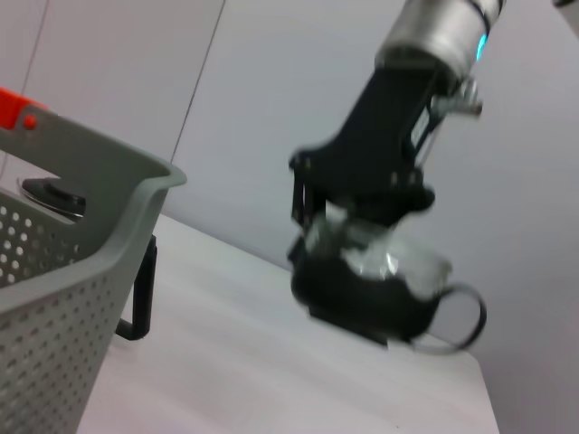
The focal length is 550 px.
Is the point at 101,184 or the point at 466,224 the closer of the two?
the point at 101,184

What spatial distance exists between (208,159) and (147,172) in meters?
0.604

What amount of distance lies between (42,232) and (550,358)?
76.3cm

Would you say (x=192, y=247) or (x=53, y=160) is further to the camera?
(x=192, y=247)

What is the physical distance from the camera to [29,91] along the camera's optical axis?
1001 mm

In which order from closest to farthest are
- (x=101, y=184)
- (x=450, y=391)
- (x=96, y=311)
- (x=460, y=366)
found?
(x=96, y=311) < (x=101, y=184) < (x=450, y=391) < (x=460, y=366)

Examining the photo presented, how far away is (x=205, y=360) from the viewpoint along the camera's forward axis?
53.2cm

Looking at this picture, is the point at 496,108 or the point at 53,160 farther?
the point at 496,108

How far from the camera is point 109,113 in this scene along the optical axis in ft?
3.188

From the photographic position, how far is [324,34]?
0.866m

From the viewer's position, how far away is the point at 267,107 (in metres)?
0.903

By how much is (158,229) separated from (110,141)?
1.741ft

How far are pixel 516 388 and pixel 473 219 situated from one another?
0.271 meters

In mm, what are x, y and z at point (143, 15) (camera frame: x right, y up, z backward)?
(-235, 345, -933)

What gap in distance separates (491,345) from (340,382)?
371 millimetres

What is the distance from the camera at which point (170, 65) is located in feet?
3.061

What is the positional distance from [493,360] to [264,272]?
1.250ft

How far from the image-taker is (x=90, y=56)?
96.4cm

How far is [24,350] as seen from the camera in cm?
22.7

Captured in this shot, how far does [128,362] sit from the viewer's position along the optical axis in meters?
0.481

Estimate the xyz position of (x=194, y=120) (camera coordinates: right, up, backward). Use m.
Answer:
(-0.150, 0.171, -0.937)

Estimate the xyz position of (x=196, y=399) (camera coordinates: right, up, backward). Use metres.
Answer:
(-0.073, -0.149, -0.464)

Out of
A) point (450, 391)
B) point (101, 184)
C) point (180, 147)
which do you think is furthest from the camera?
point (180, 147)
